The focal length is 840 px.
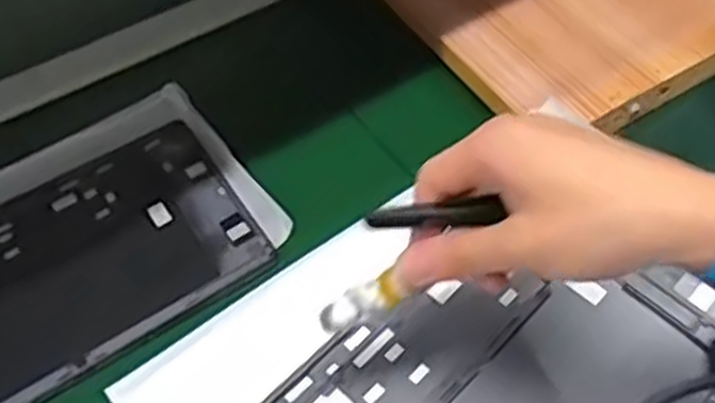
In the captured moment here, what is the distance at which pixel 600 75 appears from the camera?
596 millimetres

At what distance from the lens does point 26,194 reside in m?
0.674

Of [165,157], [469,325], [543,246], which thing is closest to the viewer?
[543,246]

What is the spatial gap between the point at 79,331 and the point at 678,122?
1.401ft

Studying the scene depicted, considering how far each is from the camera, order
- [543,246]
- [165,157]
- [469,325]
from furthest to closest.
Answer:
[165,157] → [469,325] → [543,246]

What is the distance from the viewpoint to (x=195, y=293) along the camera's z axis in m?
0.580

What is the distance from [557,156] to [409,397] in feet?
0.506

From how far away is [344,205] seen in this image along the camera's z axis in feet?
1.966

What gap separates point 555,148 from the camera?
1.038 ft

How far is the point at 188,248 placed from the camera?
612 mm

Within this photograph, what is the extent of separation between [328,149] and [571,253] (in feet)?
1.147

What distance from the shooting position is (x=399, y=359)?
42.4cm

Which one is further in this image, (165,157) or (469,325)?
(165,157)

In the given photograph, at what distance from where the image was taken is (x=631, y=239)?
11.77 inches

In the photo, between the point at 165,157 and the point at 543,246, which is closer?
the point at 543,246

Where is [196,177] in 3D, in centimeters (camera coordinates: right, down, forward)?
(-11.1, -2.0, 65.2)

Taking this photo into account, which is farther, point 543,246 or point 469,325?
point 469,325

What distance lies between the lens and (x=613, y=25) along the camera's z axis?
627mm

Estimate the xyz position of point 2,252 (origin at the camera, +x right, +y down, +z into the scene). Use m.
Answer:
(-0.232, 0.030, 0.642)

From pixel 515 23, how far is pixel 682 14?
0.136m

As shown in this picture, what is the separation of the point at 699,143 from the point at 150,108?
1.413 feet

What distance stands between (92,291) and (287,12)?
0.301m

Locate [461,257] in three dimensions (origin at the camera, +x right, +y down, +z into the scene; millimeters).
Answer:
(43, 22, 338)
